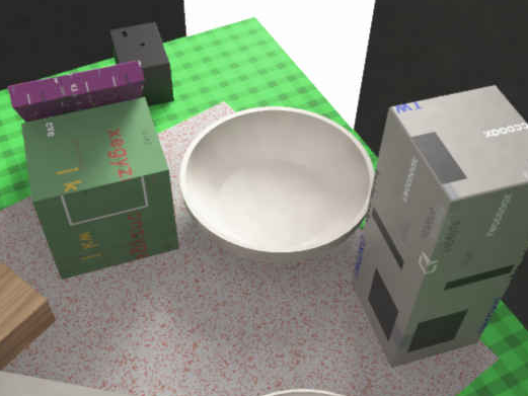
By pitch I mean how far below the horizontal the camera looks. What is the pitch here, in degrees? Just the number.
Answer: 50
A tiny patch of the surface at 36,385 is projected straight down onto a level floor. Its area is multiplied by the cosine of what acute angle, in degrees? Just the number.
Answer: 0
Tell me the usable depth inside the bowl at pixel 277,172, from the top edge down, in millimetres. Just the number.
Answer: 34
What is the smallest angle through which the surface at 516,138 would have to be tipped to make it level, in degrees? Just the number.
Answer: 0
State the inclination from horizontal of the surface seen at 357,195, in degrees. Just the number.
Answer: 51
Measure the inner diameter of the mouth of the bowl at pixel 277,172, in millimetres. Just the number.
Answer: 141
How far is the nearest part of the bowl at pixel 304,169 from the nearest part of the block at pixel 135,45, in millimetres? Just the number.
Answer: 84
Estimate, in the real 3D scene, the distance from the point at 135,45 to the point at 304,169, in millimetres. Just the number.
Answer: 197
